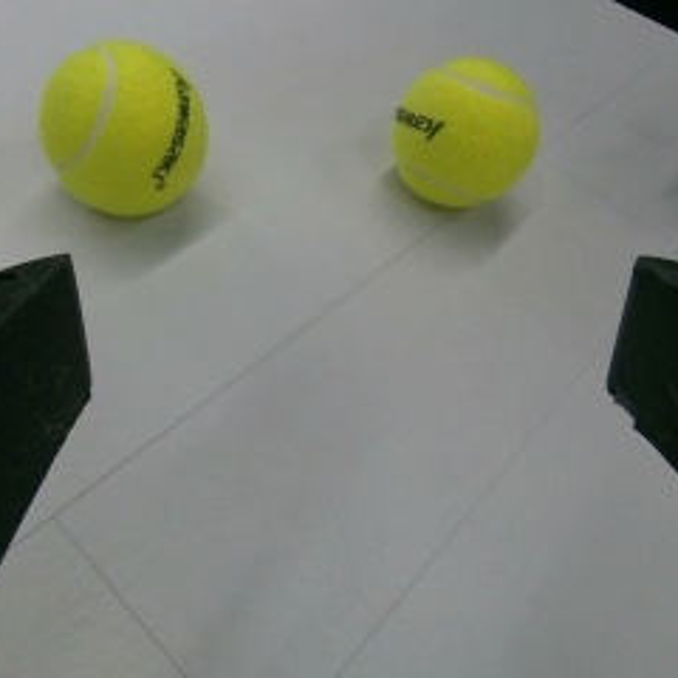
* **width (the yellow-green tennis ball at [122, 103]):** 6.0 centimeters
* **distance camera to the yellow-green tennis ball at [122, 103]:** 21.8 centimeters
